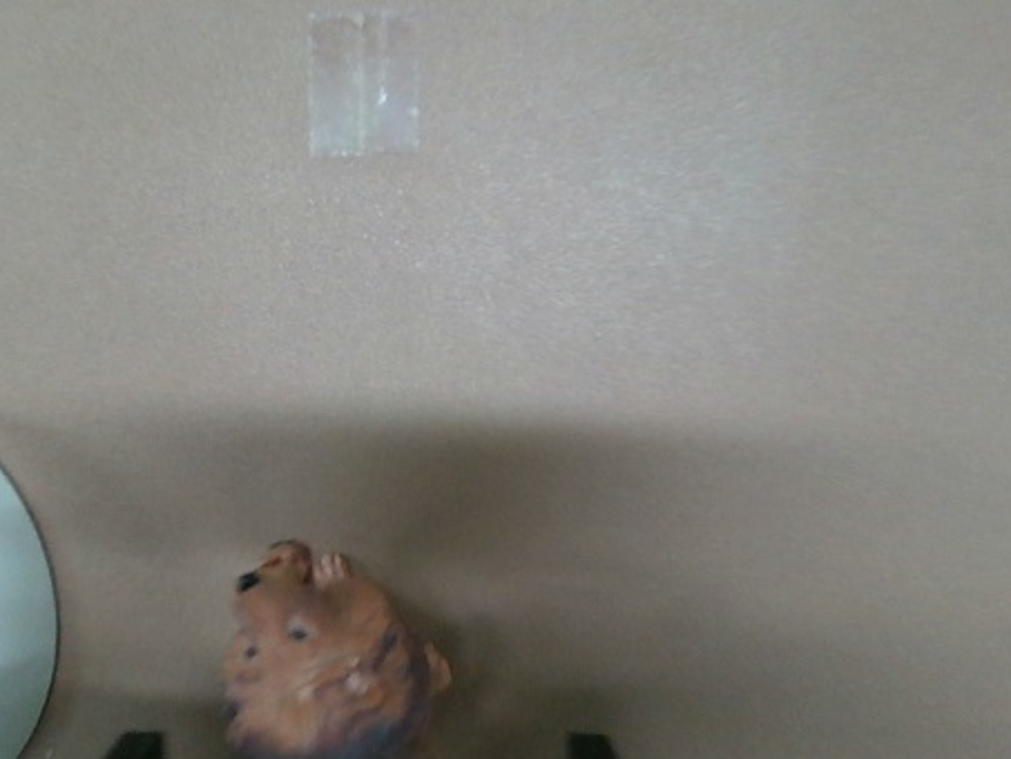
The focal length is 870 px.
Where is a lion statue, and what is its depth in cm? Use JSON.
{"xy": [331, 724], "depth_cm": 12.3}
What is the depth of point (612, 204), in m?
0.182
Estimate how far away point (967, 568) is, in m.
0.185
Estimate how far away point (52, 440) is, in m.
0.198
